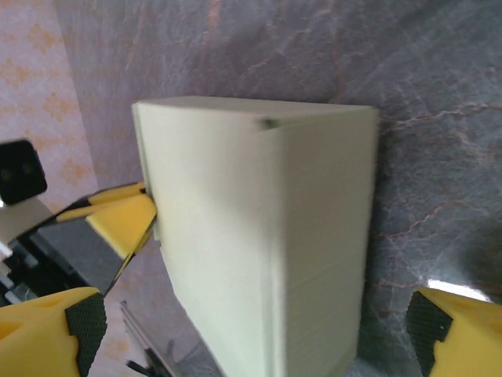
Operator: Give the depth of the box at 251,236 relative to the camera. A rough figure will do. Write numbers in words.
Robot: Four inches.
